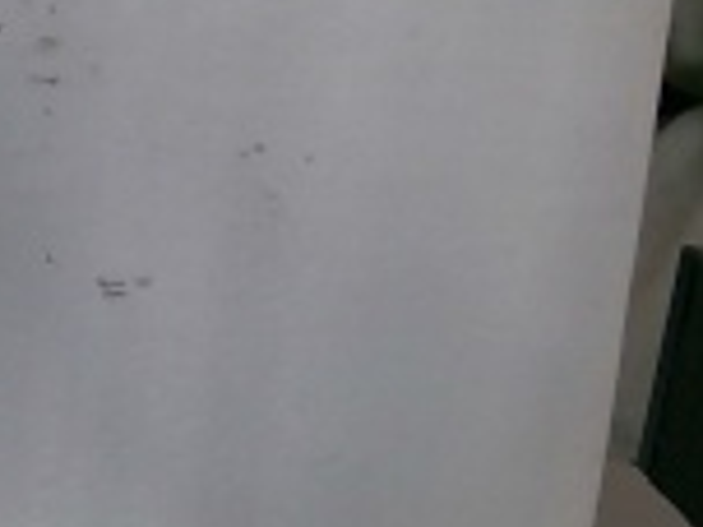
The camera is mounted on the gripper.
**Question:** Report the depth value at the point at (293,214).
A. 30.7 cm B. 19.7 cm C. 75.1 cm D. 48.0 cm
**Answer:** A. 30.7 cm

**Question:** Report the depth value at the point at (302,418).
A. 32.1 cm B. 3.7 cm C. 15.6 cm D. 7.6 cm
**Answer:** A. 32.1 cm

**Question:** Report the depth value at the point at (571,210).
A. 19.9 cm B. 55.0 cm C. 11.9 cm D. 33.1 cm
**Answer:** D. 33.1 cm

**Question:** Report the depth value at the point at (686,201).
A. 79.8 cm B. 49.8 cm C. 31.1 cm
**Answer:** B. 49.8 cm

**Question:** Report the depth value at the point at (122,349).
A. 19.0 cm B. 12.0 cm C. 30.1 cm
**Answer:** C. 30.1 cm

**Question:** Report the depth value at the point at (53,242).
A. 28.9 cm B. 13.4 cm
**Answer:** A. 28.9 cm

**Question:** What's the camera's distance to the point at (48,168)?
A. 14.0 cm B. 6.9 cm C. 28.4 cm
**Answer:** C. 28.4 cm

